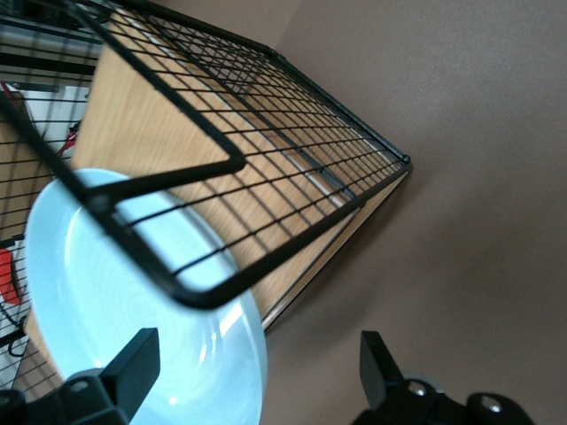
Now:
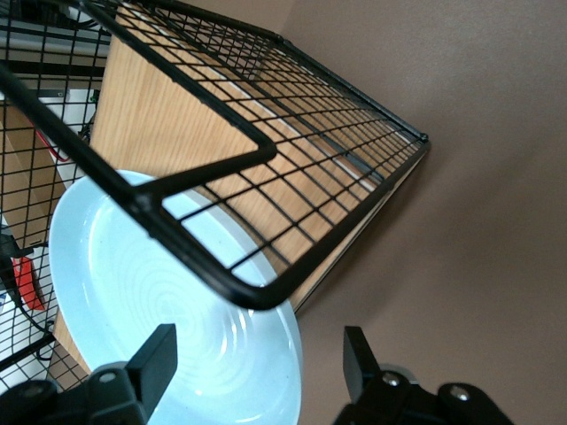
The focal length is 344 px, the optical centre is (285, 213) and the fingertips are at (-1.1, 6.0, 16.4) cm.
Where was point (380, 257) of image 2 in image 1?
[358, 273]
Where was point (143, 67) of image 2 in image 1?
[132, 72]
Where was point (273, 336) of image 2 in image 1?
[240, 343]
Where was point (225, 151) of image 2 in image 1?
[205, 158]
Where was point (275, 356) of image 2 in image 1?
[240, 363]
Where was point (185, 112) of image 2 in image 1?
[170, 117]
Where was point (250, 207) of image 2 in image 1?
[213, 213]
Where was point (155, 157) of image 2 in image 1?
[138, 158]
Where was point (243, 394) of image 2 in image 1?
[208, 401]
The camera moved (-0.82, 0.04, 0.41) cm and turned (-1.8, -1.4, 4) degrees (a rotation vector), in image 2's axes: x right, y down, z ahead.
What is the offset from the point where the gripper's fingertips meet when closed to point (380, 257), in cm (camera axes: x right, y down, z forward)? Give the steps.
In image 1: (358, 273)
Lens distortion: small
With the camera's turn undone = (358, 273) rotated by (1.8, 1.4, -4) degrees = (370, 257)
Parallax in x = 370 - 380 = -10 px
Pixels from centre = 370 - 285 = 85 px
Depth = (focal length * move right - pixels from centre * move ahead) / parallax = (344 * (-0.82) - 85 * 0.41) / (-10) = (-282.08 - 34.85) / (-10) = -316.93 / (-10) = 31.7 cm
Right of the camera = (x - centre x) * depth / focal length = (380 - 285) * 31.7 / 344 = 8.8 cm
Down from the camera = (y - centre y) * depth / focal length = (257 - 213) * 31.7 / 344 = 4.1 cm
Offset = (right, down, depth) - fingertips = (8.8, 4.1, 31.7) - (-1.1, 6.0, 16.4) = (9.9, -1.9, 15.3) cm
Would closing now pinch that exact spot? no
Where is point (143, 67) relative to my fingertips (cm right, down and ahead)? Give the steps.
In image 1: (132, 72)
Lens distortion: small
With the camera's turn undone = (132, 72) rotated by (1.8, 1.4, -4) degrees = (130, 72)
Parallax in x = 130 - 143 = -13 px
Pixels from centre = 130 - 285 = -155 px
Depth = (focal length * move right - pixels from centre * move ahead) / parallax = (344 * (-0.82) - (-155) * 0.41) / (-13) = (-282.08 - (-63.55)) / (-13) = -218.53 / (-13) = 16.8 cm
Right of the camera = (x - centre x) * depth / focal length = (143 - 285) * 16.8 / 344 = -6.9 cm
Down from the camera = (y - centre y) * depth / focal length = (67 - 213) * 16.8 / 344 = -7.1 cm
Offset = (right, down, depth) - fingertips = (-6.9, -7.1, 16.8) - (-1.1, 6.0, 16.4) = (-5.8, -13.1, 0.4) cm
Would closing now pinch that exact spot? no
